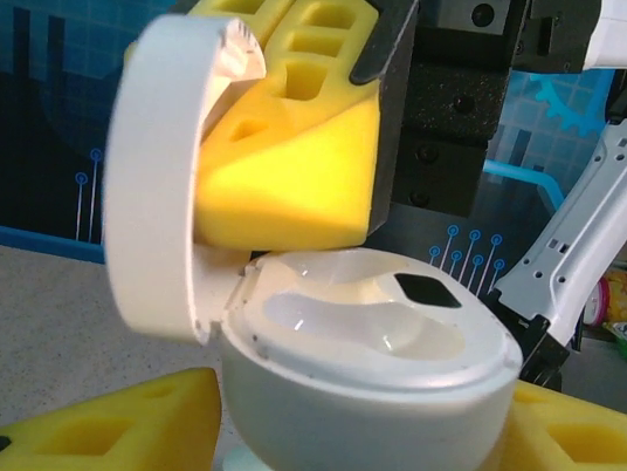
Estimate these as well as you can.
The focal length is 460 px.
The surface at column 138, row 227 — depth?
Answer: 6.4 cm
Please tell me the depth of the surface at column 545, row 101 as seen from the camera.
Answer: 63.3 cm
Please tell me whether the surface at column 445, row 353 or the surface at column 9, row 265 is farther from the camera.
Answer: The surface at column 9, row 265
